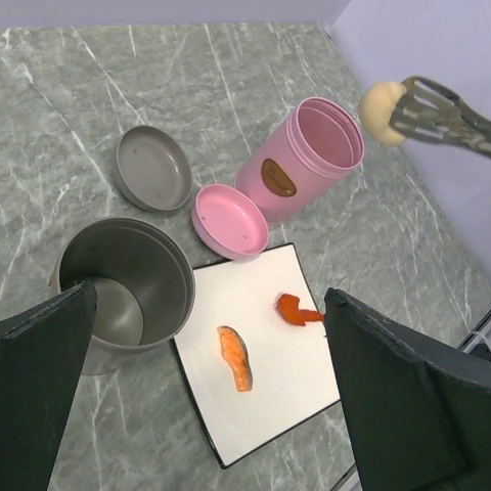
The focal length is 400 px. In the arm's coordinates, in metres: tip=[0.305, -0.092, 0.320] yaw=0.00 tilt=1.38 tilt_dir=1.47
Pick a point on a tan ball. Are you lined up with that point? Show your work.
Tan ball: at (382, 104)
Where the gripper would land if lowered straight down: (85, 391)
Offset right in the picture ~ 0.171 m
Offset up in the picture ~ 0.214 m
Picture right, in the arm's axes = (cos(yaw), sin(yaw)) = (cos(0.00), sin(0.00)) = (1.000, 0.000)
Picture up, in the arm's axes = (-sin(yaw), cos(yaw)) = (0.000, 1.000)
Move = offset right * picture right + offset up * picture up = 0.171 * (1.000, 0.000) + 0.214 * (0.000, 1.000) = (0.171, 0.214) m
Goal = tip + move = (0.305, -0.092) + (0.171, 0.214) = (0.476, 0.122) m
Length of the move = sqrt(0.171**2 + 0.214**2) = 0.274 m
Lined up (within 0.02 m)? 0.274 >= 0.02, so no
